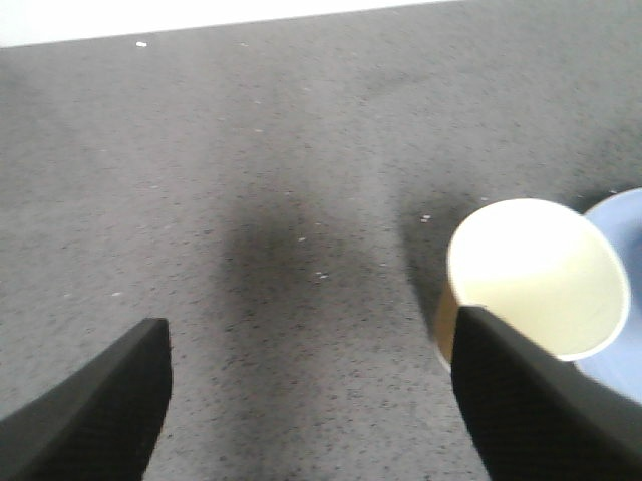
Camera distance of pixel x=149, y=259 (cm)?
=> Roughly 41.5 cm from the viewpoint.
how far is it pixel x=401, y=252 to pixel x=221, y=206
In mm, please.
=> I get 163 mm.
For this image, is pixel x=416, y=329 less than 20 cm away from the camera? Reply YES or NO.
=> NO.
